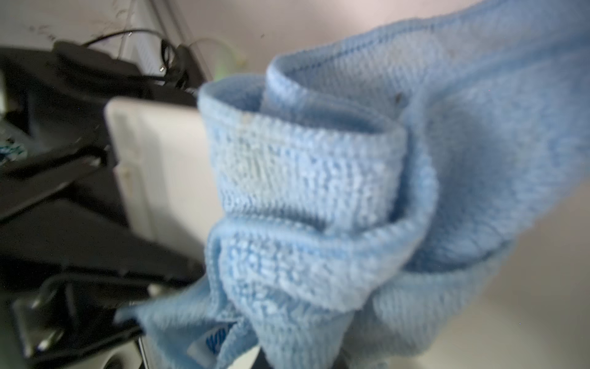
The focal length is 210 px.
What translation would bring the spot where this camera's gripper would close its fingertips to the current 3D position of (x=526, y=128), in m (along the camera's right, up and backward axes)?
(0.056, 0.063, 0.045)

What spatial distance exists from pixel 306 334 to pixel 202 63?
0.290 m

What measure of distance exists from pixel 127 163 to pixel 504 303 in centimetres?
18.8

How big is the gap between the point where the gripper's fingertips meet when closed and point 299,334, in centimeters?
4.6

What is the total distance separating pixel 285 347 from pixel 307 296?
0.044 feet

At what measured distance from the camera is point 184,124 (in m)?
0.068

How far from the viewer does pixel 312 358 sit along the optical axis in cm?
5.4

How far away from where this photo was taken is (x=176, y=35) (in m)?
0.279

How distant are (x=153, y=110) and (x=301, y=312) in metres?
0.074

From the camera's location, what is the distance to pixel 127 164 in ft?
0.243

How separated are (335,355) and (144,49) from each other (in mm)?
443

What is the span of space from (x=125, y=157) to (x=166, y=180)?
0.58 inches

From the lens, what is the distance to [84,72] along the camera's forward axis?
0.515 ft

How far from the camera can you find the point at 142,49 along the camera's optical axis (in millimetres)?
332

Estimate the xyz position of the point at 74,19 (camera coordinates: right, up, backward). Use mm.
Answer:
(-376, 261, -351)

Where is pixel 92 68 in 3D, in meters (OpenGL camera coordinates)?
(-0.157, 0.083, -0.160)

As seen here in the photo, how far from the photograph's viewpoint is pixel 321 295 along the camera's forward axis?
2.06 inches

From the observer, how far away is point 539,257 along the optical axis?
10.0 cm

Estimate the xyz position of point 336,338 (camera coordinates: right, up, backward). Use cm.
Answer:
(1.1, -4.0, -5.7)

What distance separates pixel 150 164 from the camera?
7.4 cm
